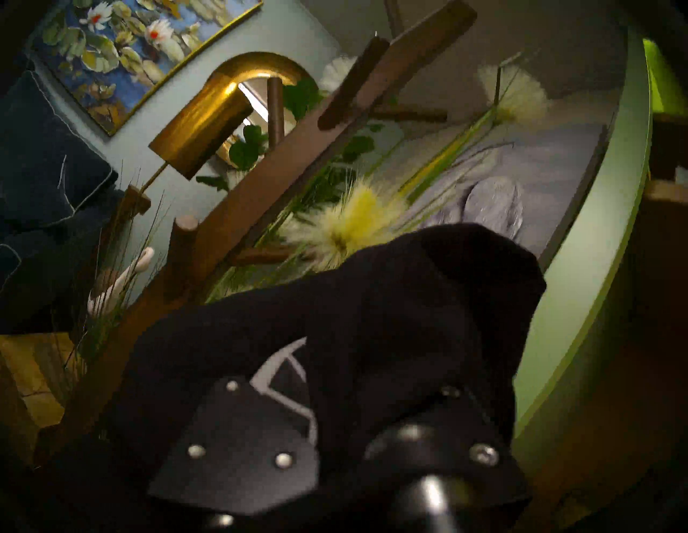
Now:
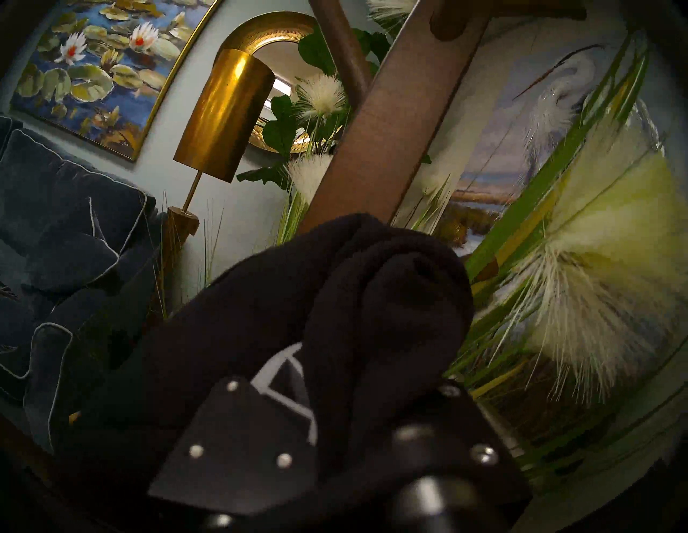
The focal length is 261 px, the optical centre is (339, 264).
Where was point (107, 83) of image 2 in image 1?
[114, 60]
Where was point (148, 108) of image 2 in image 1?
[139, 95]
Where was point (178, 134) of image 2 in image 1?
[157, 126]
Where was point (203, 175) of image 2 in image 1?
[168, 167]
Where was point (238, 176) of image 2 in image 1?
[197, 178]
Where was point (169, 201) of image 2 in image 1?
[132, 180]
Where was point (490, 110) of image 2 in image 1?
hidden
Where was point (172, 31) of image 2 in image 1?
[184, 37]
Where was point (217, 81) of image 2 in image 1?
[207, 94]
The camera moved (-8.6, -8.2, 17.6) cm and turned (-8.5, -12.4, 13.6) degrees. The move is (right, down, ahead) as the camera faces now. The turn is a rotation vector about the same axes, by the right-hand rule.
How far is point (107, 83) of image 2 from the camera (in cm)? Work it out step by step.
Match in image 1: (114, 60)
Lens distortion: too large to triangulate
Depth by eye ≈ 103.0 cm
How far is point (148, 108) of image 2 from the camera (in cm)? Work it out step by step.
Match in image 1: (139, 95)
Lens distortion: too large to triangulate
Depth by eye ≈ 113.9 cm
